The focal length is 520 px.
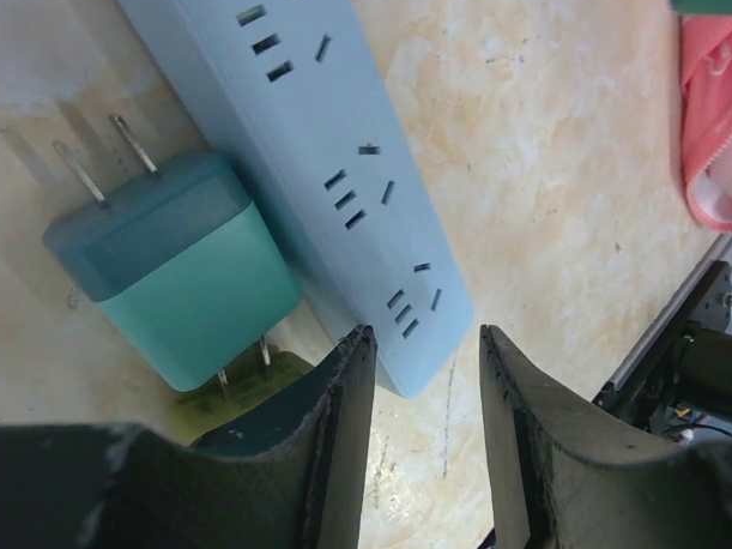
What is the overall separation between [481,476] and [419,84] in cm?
18.9

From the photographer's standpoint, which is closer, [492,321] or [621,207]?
[492,321]

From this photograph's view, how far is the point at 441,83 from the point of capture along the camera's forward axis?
190mm

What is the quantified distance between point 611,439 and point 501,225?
0.17 m

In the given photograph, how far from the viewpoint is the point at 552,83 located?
231 mm

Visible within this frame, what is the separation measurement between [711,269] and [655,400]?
13.0 centimetres

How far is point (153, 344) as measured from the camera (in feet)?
0.41

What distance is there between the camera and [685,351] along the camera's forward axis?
35.1 cm

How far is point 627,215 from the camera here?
0.30 meters

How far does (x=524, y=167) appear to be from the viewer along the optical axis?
0.23 metres

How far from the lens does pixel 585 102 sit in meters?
0.25

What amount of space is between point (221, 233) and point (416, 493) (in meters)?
0.16

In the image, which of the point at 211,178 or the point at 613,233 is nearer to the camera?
the point at 211,178

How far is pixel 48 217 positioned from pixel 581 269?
9.64 inches

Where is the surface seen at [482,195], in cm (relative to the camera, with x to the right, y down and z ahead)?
(5.0, -3.3, 21.6)

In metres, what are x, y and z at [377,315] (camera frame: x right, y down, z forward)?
(0.004, 0.012, 0.156)

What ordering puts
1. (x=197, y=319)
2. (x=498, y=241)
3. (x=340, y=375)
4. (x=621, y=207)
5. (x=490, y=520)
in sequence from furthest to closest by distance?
1. (x=621, y=207)
2. (x=490, y=520)
3. (x=498, y=241)
4. (x=197, y=319)
5. (x=340, y=375)

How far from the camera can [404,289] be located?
6.36 inches

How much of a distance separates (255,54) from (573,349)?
24.2 centimetres

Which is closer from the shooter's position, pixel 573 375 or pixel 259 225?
pixel 259 225

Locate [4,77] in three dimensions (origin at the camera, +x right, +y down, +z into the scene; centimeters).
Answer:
(-7.6, -4.2, 11.9)

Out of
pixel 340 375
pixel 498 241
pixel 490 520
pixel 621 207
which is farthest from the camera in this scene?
pixel 621 207

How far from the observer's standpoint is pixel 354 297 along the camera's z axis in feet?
0.49
